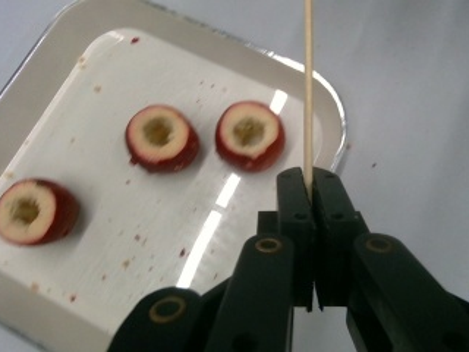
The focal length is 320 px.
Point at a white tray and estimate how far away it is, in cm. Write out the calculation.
Position in the image: (166, 226)
Opposite edges: (23, 334), (211, 29)
Span in pixels = √((211 − 23)² + (334 − 29)²) = 358 px
Real span ≈ 14.9 cm
Distance = focal length × real span ÷ span in pixels = 320 × 14.9 ÷ 358 = 13.3 cm
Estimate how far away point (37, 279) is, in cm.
14.3
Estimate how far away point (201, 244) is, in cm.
14.4
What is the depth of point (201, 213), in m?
0.147
